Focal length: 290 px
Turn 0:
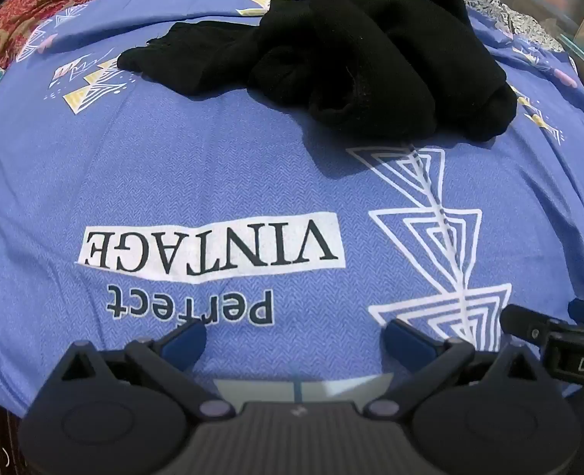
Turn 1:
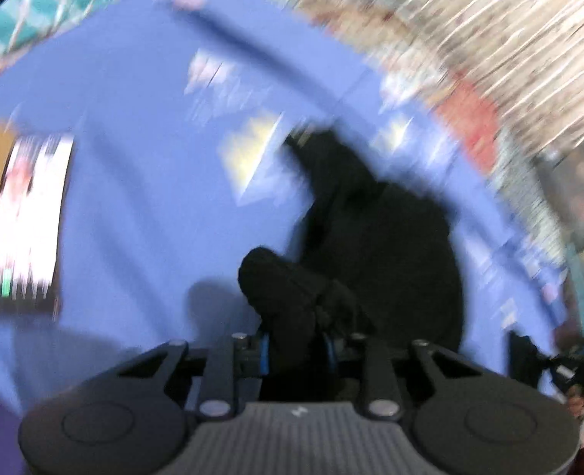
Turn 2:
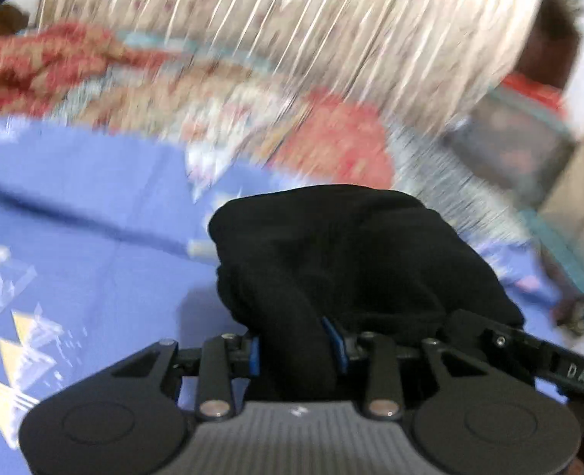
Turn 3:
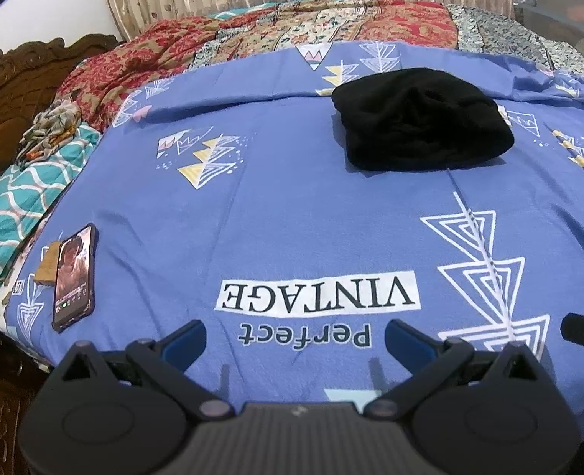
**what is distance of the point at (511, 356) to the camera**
The picture puts the point at (511, 356) at a depth of 0.066m.

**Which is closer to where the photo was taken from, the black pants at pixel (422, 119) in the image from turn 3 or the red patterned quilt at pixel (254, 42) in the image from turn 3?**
For the black pants at pixel (422, 119) in the image from turn 3 versus the red patterned quilt at pixel (254, 42) in the image from turn 3, closer to the camera is the black pants.

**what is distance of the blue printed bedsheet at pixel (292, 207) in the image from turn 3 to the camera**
The range from the camera to the blue printed bedsheet at pixel (292, 207) in the image from turn 3 is 0.294m.

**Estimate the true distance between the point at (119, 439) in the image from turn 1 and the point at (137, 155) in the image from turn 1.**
Measured in 3D, the distance from the point at (119, 439) in the image from turn 1 to the point at (137, 155) in the image from turn 1 is 0.246m.

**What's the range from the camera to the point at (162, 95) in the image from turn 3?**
The z-distance from the camera to the point at (162, 95) in the image from turn 3 is 0.612m.

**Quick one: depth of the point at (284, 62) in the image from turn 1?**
The z-distance from the camera to the point at (284, 62) in the image from turn 1 is 0.420m.

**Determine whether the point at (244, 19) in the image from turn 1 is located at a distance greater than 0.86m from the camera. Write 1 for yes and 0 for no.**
0

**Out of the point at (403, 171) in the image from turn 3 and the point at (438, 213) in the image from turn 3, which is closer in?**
Measured from the camera, the closer of the point at (403, 171) in the image from turn 3 and the point at (438, 213) in the image from turn 3 is the point at (438, 213) in the image from turn 3.

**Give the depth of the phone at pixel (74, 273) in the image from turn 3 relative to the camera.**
The distance between the lens and the phone at pixel (74, 273) in the image from turn 3 is 0.286m.

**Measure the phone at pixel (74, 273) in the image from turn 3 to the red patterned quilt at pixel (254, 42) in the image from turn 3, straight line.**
Between the phone at pixel (74, 273) in the image from turn 3 and the red patterned quilt at pixel (254, 42) in the image from turn 3, the distance is 0.630m.

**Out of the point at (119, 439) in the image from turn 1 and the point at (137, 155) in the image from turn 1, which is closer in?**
Comparing how far the point at (119, 439) in the image from turn 1 and the point at (137, 155) in the image from turn 1 are from the camera, the nearer is the point at (119, 439) in the image from turn 1.

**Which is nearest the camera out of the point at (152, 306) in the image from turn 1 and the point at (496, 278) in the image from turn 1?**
Of the point at (152, 306) in the image from turn 1 and the point at (496, 278) in the image from turn 1, the one in front from the camera's view is the point at (152, 306) in the image from turn 1.

